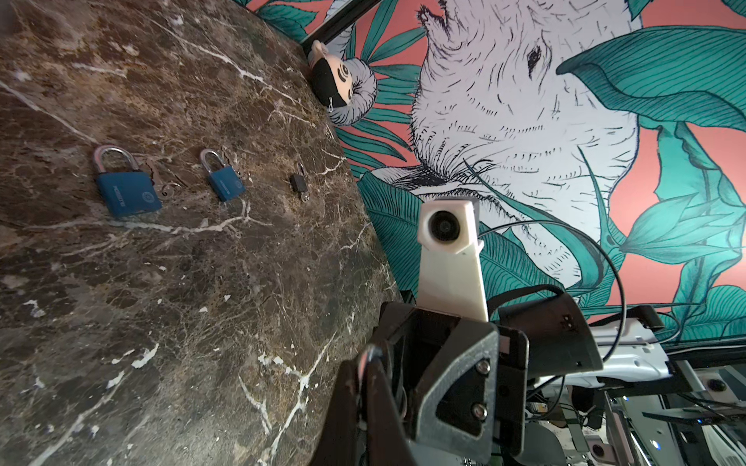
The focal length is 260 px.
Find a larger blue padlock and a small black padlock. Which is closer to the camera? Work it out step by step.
Larger blue padlock: at (125, 189), depth ≈ 23.2 cm
Small black padlock: at (298, 185), depth ≈ 46.8 cm
Comparison: 23.2 < 46.8
Closer: larger blue padlock
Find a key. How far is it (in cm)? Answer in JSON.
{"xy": [372, 354], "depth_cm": 9.4}
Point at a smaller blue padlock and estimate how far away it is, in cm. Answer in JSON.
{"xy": [223, 181], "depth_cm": 32.6}
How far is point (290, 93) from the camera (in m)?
0.561
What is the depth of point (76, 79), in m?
0.239
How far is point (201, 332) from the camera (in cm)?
26.2
